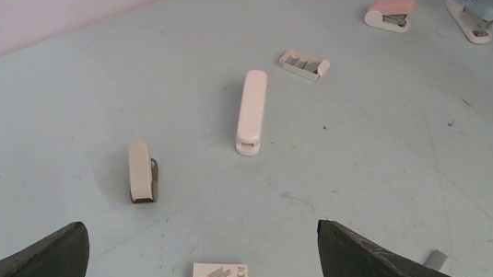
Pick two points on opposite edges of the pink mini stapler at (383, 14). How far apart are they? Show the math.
Real size ≈ 6.0 cm
Opposite edges: (365, 14), (407, 14)
Size in the image = 407 − 365 = 42 px
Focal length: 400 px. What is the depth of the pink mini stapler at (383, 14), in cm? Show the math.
Depth = focal length × real size ÷ size in the image = 400 × 6.0 ÷ 42 = 57.1 cm
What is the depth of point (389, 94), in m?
0.53
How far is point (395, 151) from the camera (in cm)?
47.8
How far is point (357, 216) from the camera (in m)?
0.43
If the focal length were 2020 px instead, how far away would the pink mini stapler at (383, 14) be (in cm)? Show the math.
Depth = focal length × real size ÷ size in the image = 2020 × 6.0 ÷ 42 = 288.6 cm
